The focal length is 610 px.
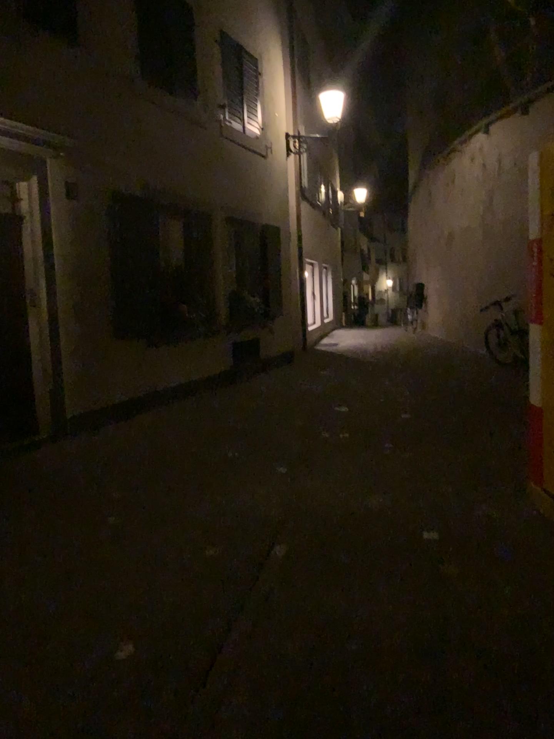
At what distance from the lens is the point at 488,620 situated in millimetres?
2668

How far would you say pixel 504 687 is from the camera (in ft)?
7.24

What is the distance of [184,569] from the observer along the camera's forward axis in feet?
10.8

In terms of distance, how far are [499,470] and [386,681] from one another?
255 cm

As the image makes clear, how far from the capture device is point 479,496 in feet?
13.5

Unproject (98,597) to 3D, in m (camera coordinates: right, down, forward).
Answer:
(-0.86, 1.14, 2.97)

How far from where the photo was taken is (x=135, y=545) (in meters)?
3.56

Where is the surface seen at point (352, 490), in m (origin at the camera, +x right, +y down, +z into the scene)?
(0.55, 0.93, 4.43)

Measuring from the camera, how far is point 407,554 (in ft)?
11.1

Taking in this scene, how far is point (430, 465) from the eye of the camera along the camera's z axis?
15.6 ft

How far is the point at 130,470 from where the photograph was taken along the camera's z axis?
489 cm

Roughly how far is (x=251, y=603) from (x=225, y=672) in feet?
1.74

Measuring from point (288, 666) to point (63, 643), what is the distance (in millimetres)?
965

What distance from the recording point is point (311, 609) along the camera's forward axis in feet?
9.42

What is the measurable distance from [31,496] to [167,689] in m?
2.49

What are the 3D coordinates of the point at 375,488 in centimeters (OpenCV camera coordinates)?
(72, 91, 443)
